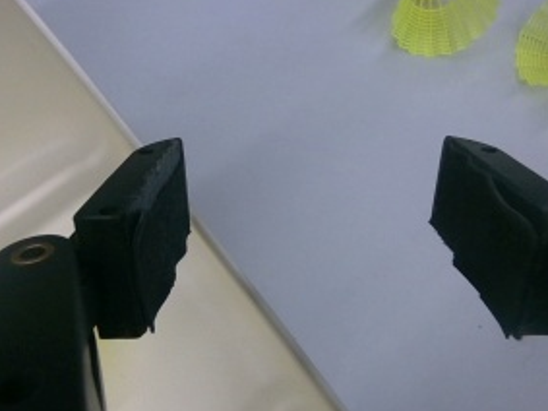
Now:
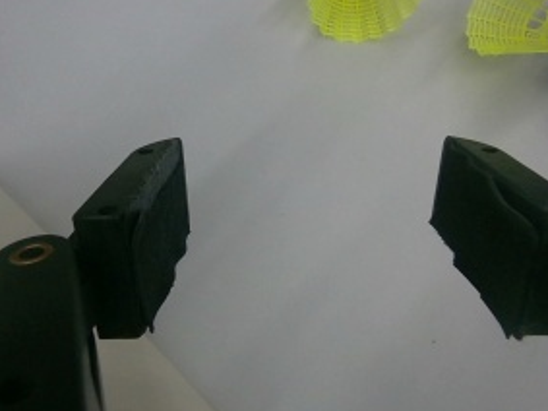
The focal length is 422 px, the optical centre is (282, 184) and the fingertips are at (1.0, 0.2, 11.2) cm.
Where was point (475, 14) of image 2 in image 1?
[521, 47]
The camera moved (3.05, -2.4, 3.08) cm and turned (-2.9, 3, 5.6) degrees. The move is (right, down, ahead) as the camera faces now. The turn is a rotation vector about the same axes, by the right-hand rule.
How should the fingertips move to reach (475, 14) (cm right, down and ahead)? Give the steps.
In image 1: (521, 47)
Lens distortion: small
Without the rotation = (521, 47) rotated by (2.9, -3, -5.6) degrees = (482, 5)
Shift in y = 5 - 14 = -9 px, too small to triangulate
Estimated depth ≈ 25.0 cm
Right of the camera = (x - centre x) * depth / focal length = (475 - 282) * 25.0 / 422 = 11.4 cm
Down from the camera = (y - centre y) * depth / focal length = (14 - 184) * 25.0 / 422 = -10.1 cm
From the fingertips = (right, down, depth) - fingertips = (11.4, -10.1, 25.0) - (1.0, 0.2, 11.2) = (10.4, -10.3, 13.8) cm
Is that point where the fingertips would close? no
